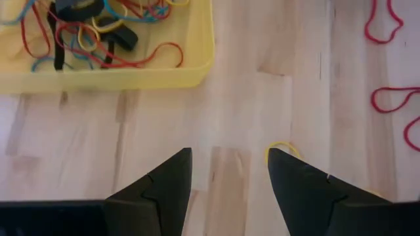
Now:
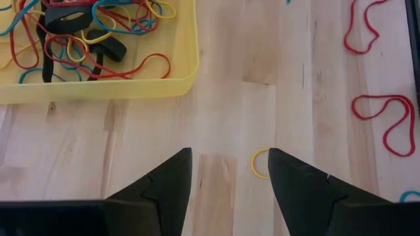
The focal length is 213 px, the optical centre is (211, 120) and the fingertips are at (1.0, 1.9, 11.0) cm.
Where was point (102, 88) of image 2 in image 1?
[113, 78]
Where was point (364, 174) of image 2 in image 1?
[382, 170]
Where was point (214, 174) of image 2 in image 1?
[227, 168]
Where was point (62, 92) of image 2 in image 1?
[74, 82]
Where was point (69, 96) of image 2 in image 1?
[81, 85]
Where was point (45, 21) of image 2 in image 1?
[56, 8]
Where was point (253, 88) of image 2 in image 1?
[268, 79]
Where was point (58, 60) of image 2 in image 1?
[69, 49]
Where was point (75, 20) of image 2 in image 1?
[86, 7]
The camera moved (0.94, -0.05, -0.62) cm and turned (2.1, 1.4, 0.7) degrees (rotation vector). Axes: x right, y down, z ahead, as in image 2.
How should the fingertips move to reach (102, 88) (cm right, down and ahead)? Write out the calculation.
Match in image 1: (113, 78)
Lens distortion: small
Corrected for the turn = (113, 78) rotated by (-2.1, -1.4, -0.7) degrees = (107, 87)
Parallax in x = 107 − 102 = 5 px, too small to triangulate
Estimated depth ≈ 22.0 cm
Right of the camera = (x − centre x) × depth / focal length = (102 − 211) × 22.0 / 213 = -11.3 cm
Down from the camera = (y − centre y) × depth / focal length = (88 − 120) × 22.0 / 213 = -3.3 cm
Offset = (right, down, depth) − fingertips = (-11.3, -3.3, 22.0) − (1.0, 1.9, 11.0) = (-12.3, -5.2, 11.0) cm
Between the fingers? no
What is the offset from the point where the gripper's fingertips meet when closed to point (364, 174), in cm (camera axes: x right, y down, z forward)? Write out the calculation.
Match in image 1: (382, 170)
Lens distortion: small
Corrected for the turn = (382, 170) rotated by (-2.1, -1.4, -0.7) degrees = (376, 175)
Parallax in x = 376 − 364 = 12 px
Pixels from centre = 376 − 211 = 165 px
Depth = (focal length × move right − pixels from centre × move ahead) / parallax = (213 × 0.94 − 165 × (-0.62)) / 12 = (200.22 − (-102.3)) / 12 = 302.52 / 12 = 25.2 cm
Right of the camera ≈ 18.3 cm
Down from the camera ≈ 6.5 cm
Offset = (right, down, depth) − fingertips = (18.3, 6.5, 25.2) − (1.0, 1.9, 11.0) = (17.3, 4.6, 14.2) cm
Between the fingers? no
